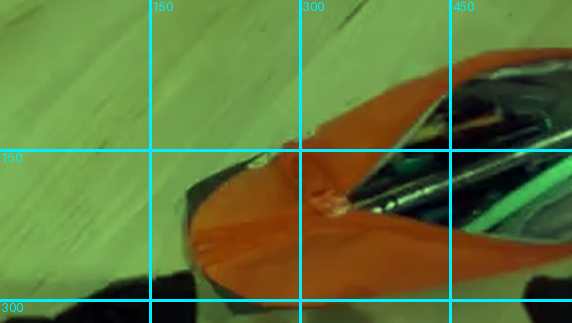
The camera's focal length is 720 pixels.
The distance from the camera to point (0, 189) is 38.0 centimetres.
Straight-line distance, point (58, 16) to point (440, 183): 23.4 centimetres.
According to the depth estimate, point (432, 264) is 34.4 centimetres from the camera.
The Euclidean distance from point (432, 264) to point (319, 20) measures 18.0 centimetres.
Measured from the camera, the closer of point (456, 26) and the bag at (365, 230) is the bag at (365, 230).
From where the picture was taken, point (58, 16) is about 41.6 centimetres away.
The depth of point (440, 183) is 39.1 centimetres.
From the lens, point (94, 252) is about 38.3 centimetres away.
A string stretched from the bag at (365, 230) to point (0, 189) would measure 19.8 centimetres.
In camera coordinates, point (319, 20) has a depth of 45.5 centimetres.
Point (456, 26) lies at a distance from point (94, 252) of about 26.4 centimetres.
